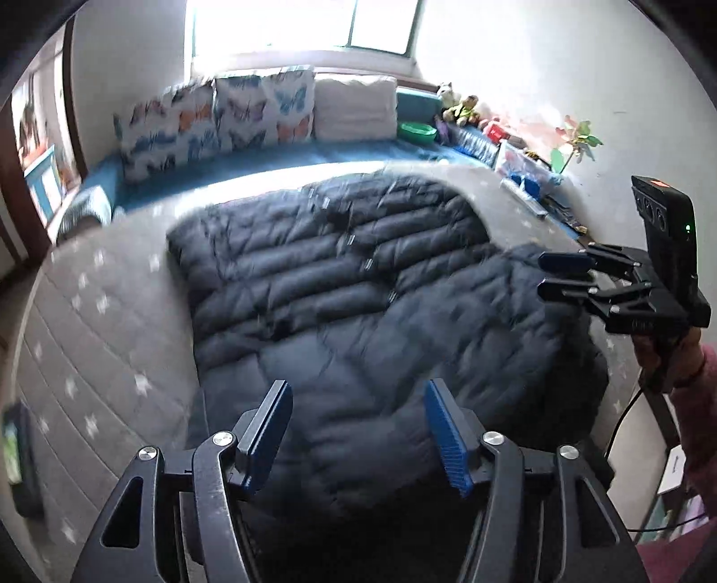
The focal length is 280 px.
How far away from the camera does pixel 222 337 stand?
0.871ft

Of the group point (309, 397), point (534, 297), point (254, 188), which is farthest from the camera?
point (254, 188)

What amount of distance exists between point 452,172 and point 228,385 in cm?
81.3

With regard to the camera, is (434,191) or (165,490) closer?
(165,490)

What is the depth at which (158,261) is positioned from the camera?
0.360 meters

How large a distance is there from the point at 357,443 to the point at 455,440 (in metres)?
0.154

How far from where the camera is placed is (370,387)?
0.842ft

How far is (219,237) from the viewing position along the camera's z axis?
33.2 centimetres

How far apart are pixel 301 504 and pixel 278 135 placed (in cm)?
196.5

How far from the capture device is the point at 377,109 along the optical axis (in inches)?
65.83

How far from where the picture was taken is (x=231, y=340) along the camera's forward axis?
26.4cm

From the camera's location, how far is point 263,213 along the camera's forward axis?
1.259ft

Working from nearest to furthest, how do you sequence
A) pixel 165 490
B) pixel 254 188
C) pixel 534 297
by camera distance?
pixel 165 490, pixel 534 297, pixel 254 188

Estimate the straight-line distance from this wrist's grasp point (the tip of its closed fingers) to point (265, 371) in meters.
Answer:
0.152

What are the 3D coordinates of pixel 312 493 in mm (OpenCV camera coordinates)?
(-40, 144, 185)

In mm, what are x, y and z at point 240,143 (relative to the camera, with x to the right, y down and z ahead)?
(-802, -1110, 1454)

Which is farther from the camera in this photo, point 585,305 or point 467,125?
point 467,125

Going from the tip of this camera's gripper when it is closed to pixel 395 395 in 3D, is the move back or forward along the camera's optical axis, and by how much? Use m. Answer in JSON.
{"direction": "forward", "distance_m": 0.124}

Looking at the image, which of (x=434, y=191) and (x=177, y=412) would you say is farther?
(x=434, y=191)

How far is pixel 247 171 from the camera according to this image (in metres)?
1.320

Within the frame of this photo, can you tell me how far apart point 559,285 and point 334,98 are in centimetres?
195.5

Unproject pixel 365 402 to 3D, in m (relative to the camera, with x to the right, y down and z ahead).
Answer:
(0.003, 0.082, 0.246)

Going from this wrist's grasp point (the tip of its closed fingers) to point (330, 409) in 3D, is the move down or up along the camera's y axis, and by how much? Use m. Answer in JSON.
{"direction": "down", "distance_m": 0.051}

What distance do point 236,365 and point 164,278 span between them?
0.226 meters

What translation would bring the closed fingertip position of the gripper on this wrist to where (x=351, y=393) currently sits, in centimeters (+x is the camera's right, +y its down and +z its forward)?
(-1.1, 3.9, 11.9)

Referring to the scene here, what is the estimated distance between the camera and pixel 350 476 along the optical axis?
0.196 m

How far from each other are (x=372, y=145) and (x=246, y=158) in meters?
0.856
